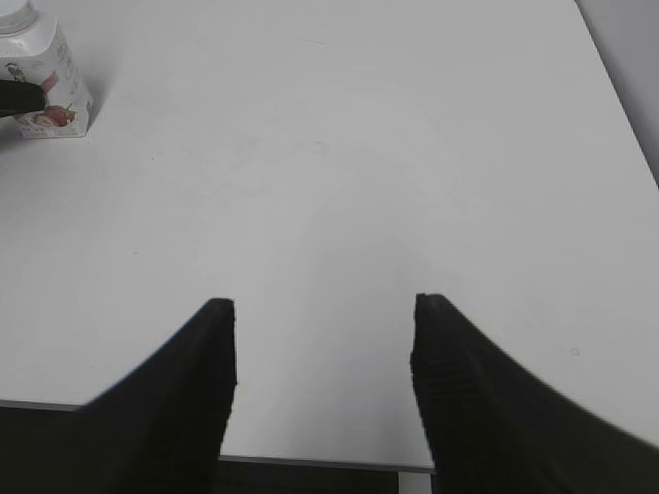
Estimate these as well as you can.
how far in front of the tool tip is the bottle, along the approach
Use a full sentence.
In the pointing direction, the distance still to close between the jaws and the bottle is 0.299 meters.
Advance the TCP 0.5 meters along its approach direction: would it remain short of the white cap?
No.
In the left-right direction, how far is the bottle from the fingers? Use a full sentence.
Centering the tool tip on the bottle calls for a sideways translation of 0.208 meters to the left.
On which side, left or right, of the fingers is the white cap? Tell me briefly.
The white cap lies to the gripper's left.
